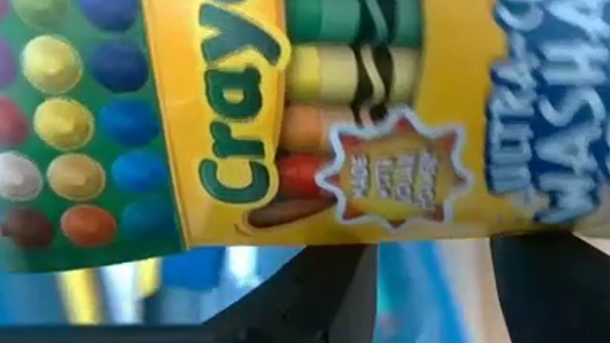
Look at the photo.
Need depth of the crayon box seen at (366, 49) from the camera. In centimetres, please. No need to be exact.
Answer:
It's roughly 8 cm from the lens.
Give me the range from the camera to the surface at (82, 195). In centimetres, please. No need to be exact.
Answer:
About 9 cm from the camera.
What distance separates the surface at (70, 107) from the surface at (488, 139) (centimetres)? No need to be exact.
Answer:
It comes to 6 cm.
